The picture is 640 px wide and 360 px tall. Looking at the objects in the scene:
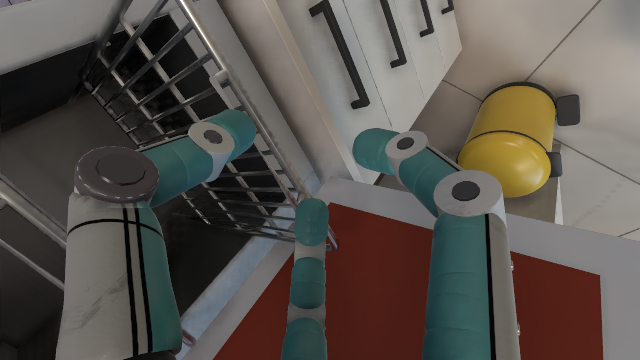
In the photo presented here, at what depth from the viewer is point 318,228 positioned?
0.126m

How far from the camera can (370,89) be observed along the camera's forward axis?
0.481 meters

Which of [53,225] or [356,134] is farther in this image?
[356,134]

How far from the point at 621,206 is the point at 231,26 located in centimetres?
127.5

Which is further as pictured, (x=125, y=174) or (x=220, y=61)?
(x=220, y=61)

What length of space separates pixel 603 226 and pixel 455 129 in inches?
24.04

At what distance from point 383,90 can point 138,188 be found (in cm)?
50.2

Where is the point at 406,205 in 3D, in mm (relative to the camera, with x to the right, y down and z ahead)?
(99, 29, 328)

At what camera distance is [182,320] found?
0.929 feet

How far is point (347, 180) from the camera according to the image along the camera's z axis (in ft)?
1.272

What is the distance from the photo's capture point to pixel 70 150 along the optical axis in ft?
1.434

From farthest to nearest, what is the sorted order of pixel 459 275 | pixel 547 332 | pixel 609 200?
pixel 609 200 → pixel 547 332 → pixel 459 275

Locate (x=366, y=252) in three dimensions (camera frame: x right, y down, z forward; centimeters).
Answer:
(4.7, 7.4, 29.1)

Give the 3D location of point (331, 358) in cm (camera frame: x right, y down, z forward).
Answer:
(0.9, 14.0, 22.4)

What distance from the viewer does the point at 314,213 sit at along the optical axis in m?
0.126

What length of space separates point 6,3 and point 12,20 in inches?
4.91

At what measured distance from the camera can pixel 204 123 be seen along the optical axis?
0.088 metres

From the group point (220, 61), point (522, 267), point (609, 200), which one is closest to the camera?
point (220, 61)

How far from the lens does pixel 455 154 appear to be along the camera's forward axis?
44.11 inches

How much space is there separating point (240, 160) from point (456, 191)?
35.9 centimetres

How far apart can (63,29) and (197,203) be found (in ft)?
1.153

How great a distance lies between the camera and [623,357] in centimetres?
18.4

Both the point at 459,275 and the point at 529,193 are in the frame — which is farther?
the point at 529,193
